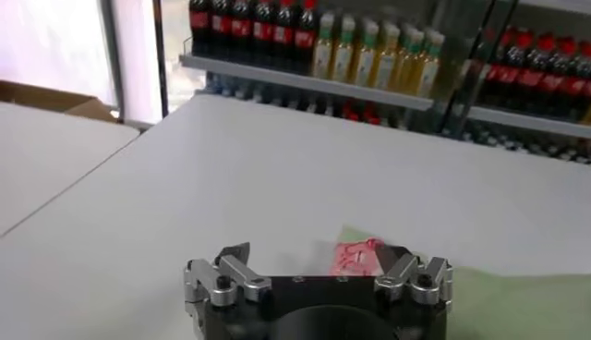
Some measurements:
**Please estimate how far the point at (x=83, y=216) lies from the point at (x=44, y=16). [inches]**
approx. 80.4 in

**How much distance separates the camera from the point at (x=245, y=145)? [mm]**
approx. 433 mm

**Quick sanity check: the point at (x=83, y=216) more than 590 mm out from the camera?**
no

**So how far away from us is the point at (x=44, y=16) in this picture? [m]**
approx. 1.666 m

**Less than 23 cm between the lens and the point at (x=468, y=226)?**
no

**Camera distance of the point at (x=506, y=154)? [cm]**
approx. 53.5 cm

